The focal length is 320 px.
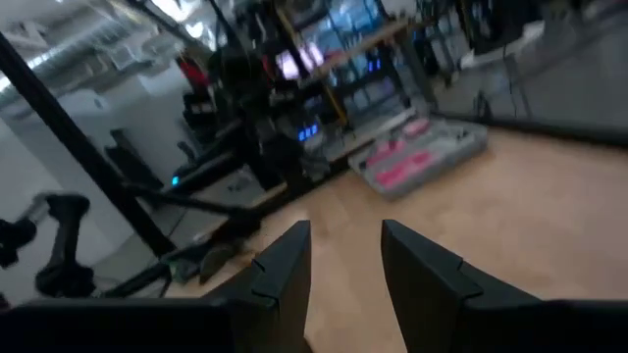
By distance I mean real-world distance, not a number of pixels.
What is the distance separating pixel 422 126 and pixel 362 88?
8.821 feet

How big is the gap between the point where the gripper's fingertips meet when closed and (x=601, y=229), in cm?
30.6

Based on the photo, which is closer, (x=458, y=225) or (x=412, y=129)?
(x=458, y=225)

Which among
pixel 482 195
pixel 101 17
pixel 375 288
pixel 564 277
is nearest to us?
pixel 564 277

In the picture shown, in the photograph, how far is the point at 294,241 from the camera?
0.281 ft

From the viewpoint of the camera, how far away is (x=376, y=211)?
1.724 feet

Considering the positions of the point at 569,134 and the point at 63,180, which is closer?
the point at 569,134

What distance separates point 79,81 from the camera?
4392mm

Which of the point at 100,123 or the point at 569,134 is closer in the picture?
the point at 569,134

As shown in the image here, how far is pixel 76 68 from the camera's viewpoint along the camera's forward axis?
4338mm

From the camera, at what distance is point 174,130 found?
4.80 meters

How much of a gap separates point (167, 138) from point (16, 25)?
2045mm

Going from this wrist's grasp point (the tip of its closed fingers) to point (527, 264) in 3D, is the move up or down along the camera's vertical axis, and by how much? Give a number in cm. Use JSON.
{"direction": "down", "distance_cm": 6.1}

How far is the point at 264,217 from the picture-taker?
30.25 inches

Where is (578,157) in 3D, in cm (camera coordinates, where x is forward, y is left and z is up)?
(38.9, -32.2, 2.6)

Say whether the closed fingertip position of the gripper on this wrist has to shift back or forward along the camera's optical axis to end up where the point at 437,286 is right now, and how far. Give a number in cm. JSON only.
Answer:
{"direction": "back", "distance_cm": 4.4}

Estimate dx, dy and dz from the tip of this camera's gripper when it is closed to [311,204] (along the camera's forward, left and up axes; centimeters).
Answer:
(58.5, 2.2, -3.8)

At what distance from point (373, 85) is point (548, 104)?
153.2 centimetres

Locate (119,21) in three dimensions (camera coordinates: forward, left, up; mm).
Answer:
(4235, 2654, 2110)

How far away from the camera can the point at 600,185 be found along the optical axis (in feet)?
1.09

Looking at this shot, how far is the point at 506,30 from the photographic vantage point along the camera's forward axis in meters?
1.59

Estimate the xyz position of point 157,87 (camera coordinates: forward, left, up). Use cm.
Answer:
(460.4, 231.7, 131.6)

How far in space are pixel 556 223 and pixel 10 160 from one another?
5334 mm

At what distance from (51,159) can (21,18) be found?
168.5 cm

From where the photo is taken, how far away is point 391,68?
10.437 feet

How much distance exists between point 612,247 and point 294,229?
310mm

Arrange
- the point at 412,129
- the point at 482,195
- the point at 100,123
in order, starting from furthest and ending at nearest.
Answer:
the point at 100,123, the point at 412,129, the point at 482,195
